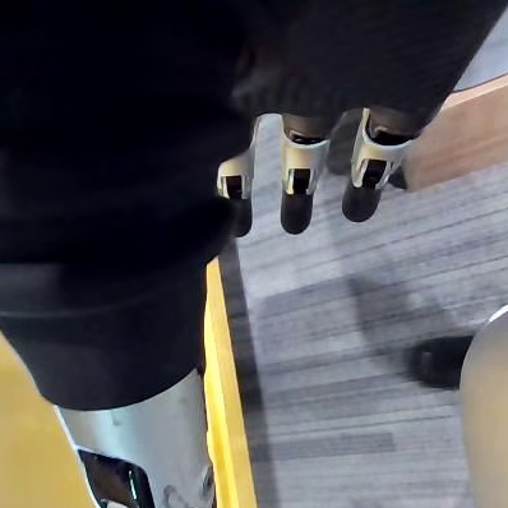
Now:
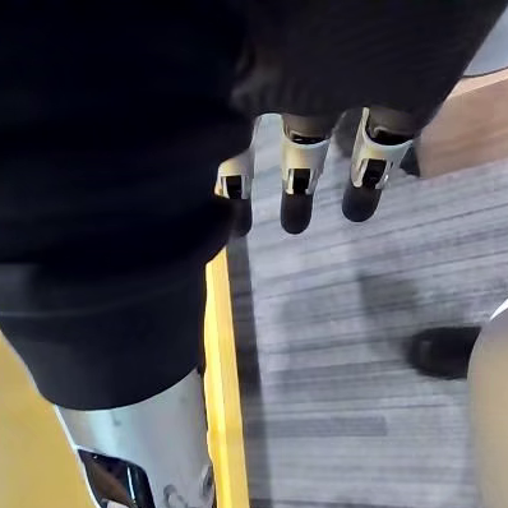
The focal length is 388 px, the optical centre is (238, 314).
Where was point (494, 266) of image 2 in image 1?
[488, 273]
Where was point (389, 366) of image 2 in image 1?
[392, 380]
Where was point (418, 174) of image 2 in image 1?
[405, 187]
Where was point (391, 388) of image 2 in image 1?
[395, 402]
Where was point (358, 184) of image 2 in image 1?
on the gripper
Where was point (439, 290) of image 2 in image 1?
[435, 300]
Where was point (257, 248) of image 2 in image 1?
[250, 268]
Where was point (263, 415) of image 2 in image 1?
[268, 437]
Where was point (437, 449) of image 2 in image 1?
[446, 462]
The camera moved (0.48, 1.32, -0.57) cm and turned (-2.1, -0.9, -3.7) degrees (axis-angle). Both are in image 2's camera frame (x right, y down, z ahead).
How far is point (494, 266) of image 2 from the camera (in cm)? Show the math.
Match in image 1: (488, 273)
Lens distortion: small
With the camera's turn undone = (488, 273) rotated by (2.1, 0.9, 3.7) degrees = (500, 275)
Shift in y = 275 − 266 = 9 px, too small to triangulate
Depth ≈ 53.6 cm
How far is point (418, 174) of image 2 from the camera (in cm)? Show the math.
Match in image 1: (405, 187)
Lens distortion: small
With the camera's turn undone = (405, 187) rotated by (2.1, 0.9, 3.7) degrees = (423, 182)
Shift in y = 182 − 174 = 8 px, too small to triangulate
Depth ≈ 58.4 cm
